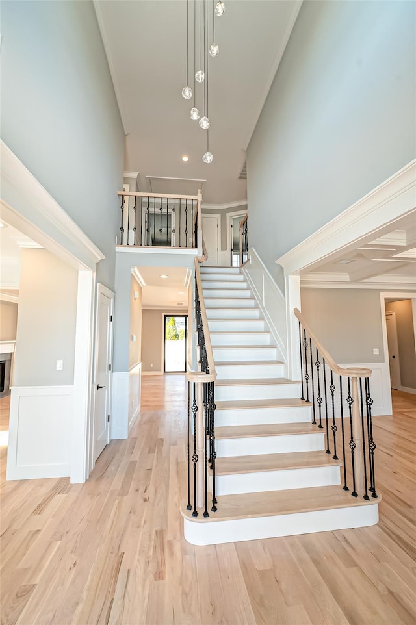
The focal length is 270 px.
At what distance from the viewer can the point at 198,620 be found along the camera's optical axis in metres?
1.47

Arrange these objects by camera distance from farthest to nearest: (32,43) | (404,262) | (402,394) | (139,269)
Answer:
(402,394) → (139,269) → (404,262) → (32,43)

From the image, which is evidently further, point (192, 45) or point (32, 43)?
point (192, 45)

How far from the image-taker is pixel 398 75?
1.84 metres

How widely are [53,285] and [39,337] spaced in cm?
62

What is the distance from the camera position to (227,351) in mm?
3703

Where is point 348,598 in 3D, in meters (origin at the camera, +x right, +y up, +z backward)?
(0.82, -1.67, -1.58)

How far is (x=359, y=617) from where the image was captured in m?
1.48

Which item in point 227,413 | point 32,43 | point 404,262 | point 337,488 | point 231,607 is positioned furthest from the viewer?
point 404,262

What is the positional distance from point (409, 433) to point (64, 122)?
592 centimetres

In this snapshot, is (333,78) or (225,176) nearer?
(333,78)

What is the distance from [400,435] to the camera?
4.11 m

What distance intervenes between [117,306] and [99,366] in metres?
1.19

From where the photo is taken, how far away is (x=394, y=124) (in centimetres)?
187

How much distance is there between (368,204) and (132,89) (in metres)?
4.73

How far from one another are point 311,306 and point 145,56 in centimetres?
488

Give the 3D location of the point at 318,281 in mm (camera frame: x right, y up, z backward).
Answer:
(2043, 569, -5012)

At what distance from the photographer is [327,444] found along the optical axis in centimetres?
252

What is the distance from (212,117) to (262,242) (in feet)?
9.07

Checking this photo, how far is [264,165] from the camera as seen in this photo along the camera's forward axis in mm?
4730

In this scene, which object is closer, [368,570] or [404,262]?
[368,570]

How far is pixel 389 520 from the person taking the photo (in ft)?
7.36

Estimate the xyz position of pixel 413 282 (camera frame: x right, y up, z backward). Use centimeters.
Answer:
(393, 57, -521)
